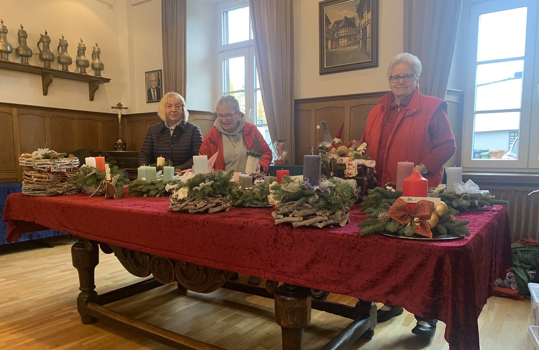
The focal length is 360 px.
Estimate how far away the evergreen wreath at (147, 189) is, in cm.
202.1
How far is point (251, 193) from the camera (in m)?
1.604
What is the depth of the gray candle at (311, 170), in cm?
129.7
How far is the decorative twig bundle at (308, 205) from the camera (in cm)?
118.3
